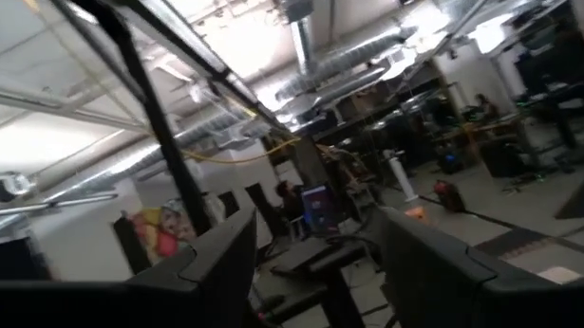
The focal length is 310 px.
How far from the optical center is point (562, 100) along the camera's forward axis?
3.649m

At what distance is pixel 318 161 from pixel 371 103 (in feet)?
15.033

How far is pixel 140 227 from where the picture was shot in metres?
3.344

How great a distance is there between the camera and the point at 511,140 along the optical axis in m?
4.191

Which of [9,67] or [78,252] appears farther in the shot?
[78,252]

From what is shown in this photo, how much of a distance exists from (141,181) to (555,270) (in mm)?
5568

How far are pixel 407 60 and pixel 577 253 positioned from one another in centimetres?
395.1

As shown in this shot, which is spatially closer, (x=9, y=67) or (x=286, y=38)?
(x=9, y=67)

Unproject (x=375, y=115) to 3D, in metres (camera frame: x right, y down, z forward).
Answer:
(1.504, -0.879, 5.569)

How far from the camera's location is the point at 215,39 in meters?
2.986

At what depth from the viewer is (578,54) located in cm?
338.7

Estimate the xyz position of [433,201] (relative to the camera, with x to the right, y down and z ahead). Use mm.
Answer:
(2198, 584, 4782)

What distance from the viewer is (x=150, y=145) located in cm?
474.9

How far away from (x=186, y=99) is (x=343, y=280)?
12.460ft

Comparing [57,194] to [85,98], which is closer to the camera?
[85,98]

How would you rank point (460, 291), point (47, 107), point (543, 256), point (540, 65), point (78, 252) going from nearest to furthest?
1. point (460, 291)
2. point (543, 256)
3. point (47, 107)
4. point (540, 65)
5. point (78, 252)

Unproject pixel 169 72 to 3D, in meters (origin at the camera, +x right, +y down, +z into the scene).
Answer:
(-1.399, -1.046, 3.514)

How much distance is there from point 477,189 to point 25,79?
214.21 inches

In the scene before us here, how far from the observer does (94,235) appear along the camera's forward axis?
459.1cm

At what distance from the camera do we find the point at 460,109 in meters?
5.111

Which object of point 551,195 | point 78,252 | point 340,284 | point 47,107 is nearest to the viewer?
point 340,284

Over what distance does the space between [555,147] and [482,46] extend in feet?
6.611

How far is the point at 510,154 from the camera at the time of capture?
4.208 meters
